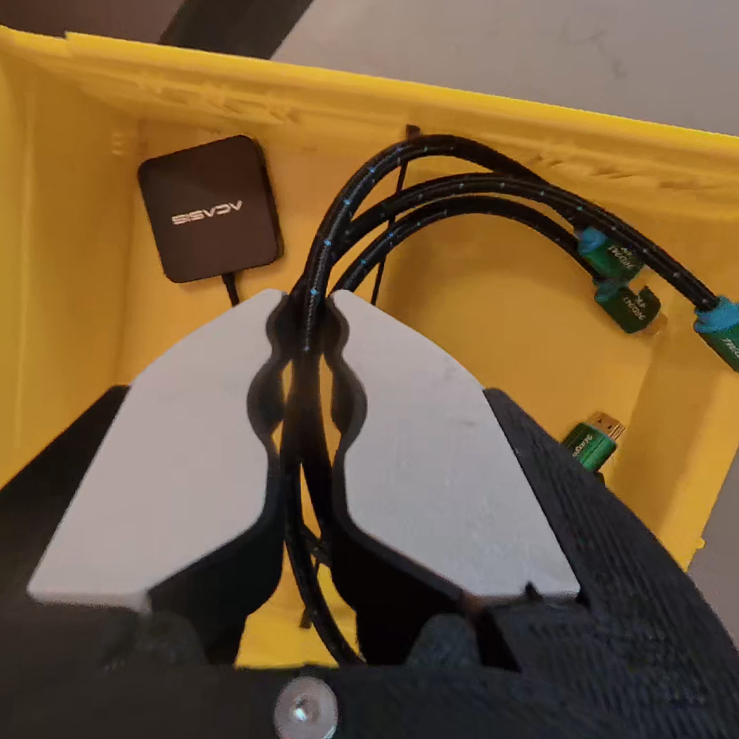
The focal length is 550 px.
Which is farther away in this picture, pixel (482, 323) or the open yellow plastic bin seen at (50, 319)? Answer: Pixel (482, 323) is the more distant one.
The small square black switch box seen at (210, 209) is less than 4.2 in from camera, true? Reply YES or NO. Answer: NO
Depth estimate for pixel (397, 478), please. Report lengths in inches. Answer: Roughly 3.2 in from the viewpoint.
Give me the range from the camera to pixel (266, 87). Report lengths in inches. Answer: Close to 6.4 in.
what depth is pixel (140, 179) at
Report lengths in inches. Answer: Estimated at 9.8 in.
